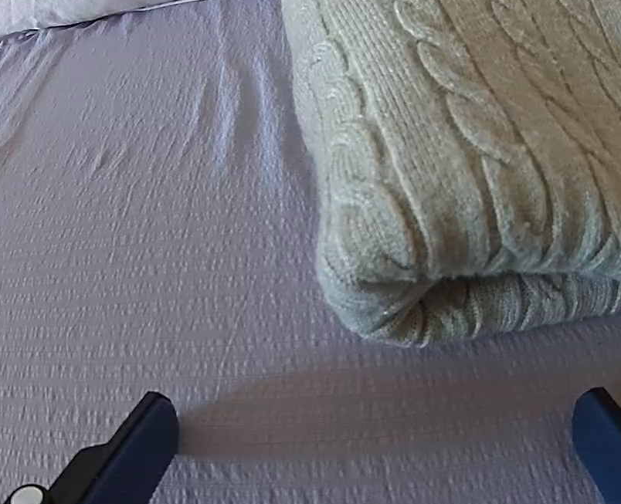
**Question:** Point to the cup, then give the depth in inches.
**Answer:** The camera can't see the cup from here.

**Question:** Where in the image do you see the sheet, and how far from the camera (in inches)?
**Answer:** (x=70, y=265), 5.8 inches

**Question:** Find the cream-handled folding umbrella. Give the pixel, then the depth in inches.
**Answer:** I can't spot any cream-handled folding umbrella.

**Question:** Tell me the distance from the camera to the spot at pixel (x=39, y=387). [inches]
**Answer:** Roughly 4.8 inches from the viewpoint.

